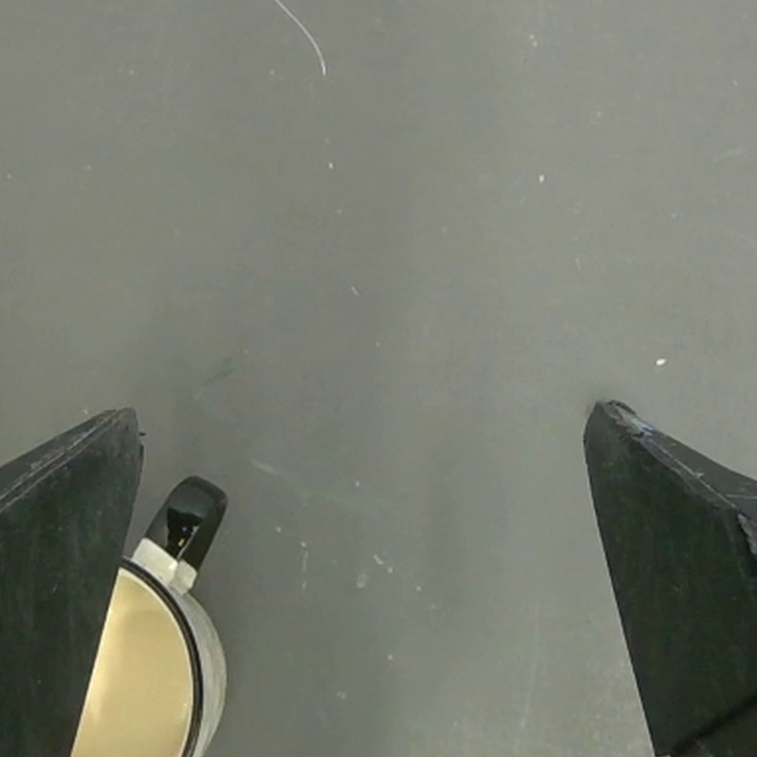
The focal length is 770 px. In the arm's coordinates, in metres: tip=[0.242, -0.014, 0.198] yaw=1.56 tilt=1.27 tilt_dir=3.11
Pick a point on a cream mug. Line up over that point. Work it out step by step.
Cream mug: pixel (158, 677)
Going straight down, the gripper lands at: (344, 548)
Error right in the image ≈ -0.058 m
Error up in the image ≈ -0.048 m
Image right, in the arm's axes = (cos(yaw), sin(yaw)) = (cos(1.56), sin(1.56)) = (0.011, 1.000)
Image up, in the arm's axes = (-sin(yaw), cos(yaw)) = (-1.000, 0.011)
Move = error right × image right + error up × image up = -0.058 × (0.011, 1.000) + (-0.048) × (-1.000, 0.011) = (0.047, -0.059) m
Target = tip + move = (0.242, -0.014) + (0.047, -0.059) = (0.289, -0.073) m
Length of the move = √(0.047² + (-0.059)²) = 0.075 m
Already lined up (within 0.02 m)? 0.075 ≥ 0.02, so no
